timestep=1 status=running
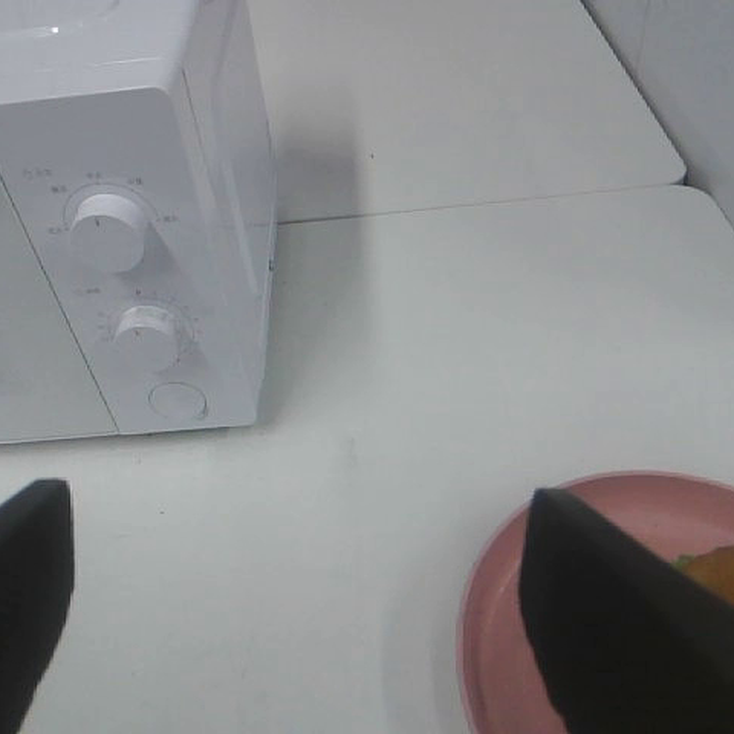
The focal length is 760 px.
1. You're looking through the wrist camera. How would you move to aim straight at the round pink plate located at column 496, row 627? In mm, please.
101mm right; 201mm down.
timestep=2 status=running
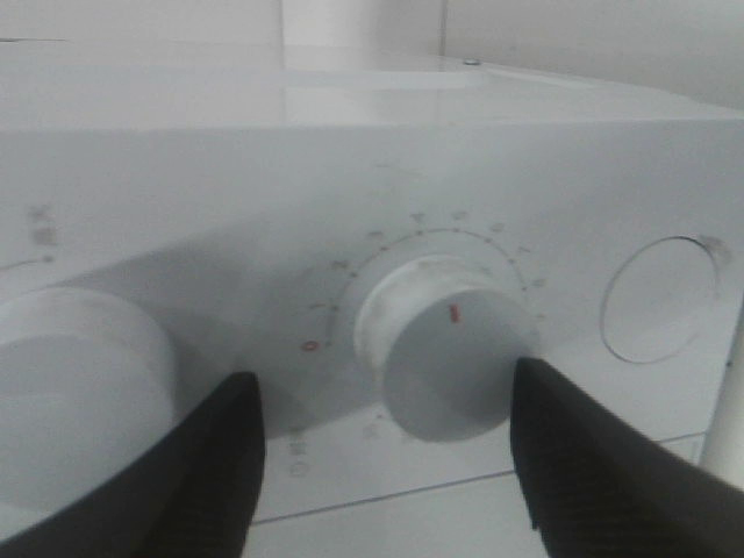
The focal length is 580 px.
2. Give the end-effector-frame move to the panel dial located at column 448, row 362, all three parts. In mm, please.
15mm right; 12mm up; 2mm back.
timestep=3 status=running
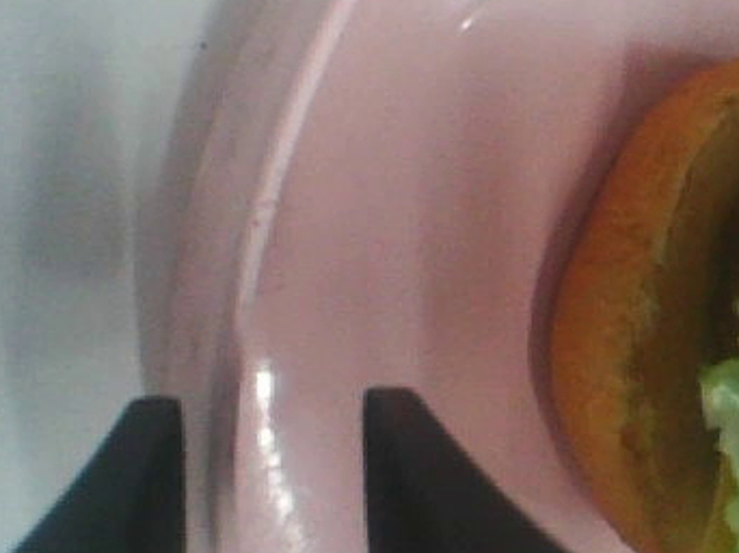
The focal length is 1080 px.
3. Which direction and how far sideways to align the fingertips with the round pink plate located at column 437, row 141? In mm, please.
29mm right.
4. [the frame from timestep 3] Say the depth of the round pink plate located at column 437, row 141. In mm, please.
173mm.
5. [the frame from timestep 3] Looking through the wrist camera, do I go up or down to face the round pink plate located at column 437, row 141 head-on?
Up.
